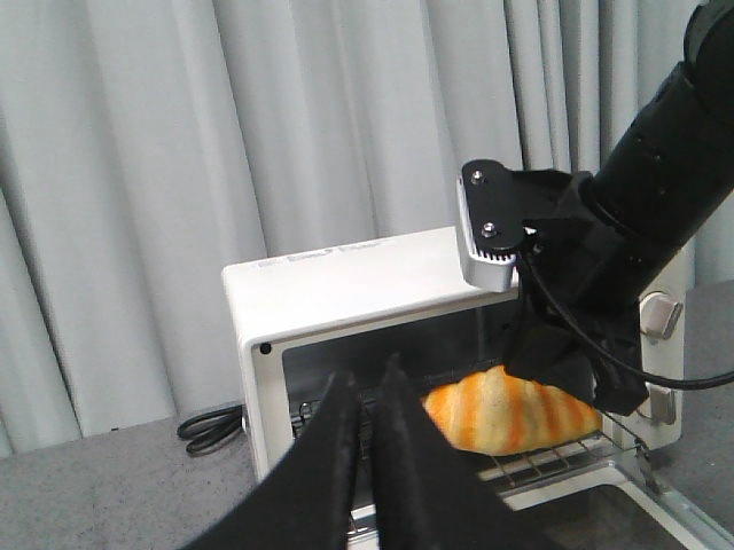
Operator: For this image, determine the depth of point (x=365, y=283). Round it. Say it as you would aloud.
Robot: seventeen inches
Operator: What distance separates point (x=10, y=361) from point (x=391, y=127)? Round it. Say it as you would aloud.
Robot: twenty inches
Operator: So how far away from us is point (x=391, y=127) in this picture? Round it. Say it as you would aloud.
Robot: twenty-eight inches
